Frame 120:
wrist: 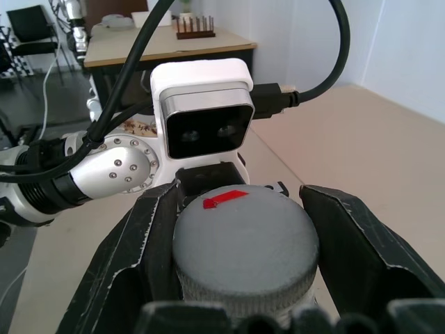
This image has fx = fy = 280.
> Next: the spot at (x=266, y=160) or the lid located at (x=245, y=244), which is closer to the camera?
The lid located at (x=245, y=244)
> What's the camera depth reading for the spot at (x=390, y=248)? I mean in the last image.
About 61 millimetres
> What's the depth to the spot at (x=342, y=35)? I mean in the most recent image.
About 148 millimetres
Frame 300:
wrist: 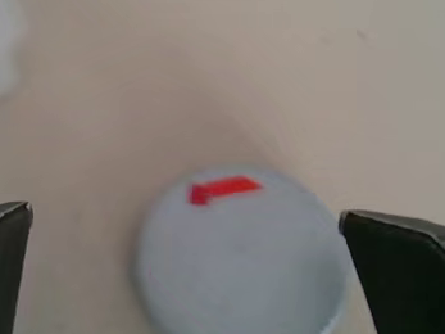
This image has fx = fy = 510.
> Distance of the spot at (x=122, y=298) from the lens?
About 118 millimetres
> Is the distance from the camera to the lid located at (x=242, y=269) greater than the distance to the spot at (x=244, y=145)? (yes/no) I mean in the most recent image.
No
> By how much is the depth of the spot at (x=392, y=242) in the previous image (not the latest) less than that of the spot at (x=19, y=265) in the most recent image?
25 millimetres
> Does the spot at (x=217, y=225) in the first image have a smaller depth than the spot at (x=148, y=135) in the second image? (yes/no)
Yes
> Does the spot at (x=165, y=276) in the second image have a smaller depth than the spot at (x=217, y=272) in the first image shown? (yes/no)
No
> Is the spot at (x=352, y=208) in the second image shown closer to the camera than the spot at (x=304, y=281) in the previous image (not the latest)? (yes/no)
No
